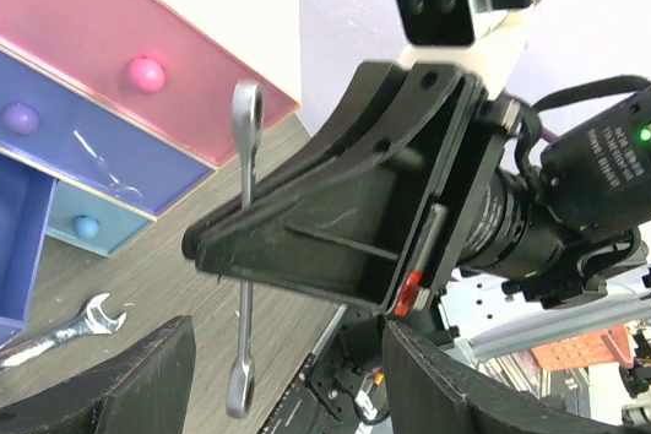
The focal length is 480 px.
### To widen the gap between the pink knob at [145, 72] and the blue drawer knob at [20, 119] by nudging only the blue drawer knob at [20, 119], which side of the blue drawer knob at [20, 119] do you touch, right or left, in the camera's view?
right

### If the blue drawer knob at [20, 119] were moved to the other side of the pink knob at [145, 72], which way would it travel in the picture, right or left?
right

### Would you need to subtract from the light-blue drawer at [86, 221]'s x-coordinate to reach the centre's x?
no

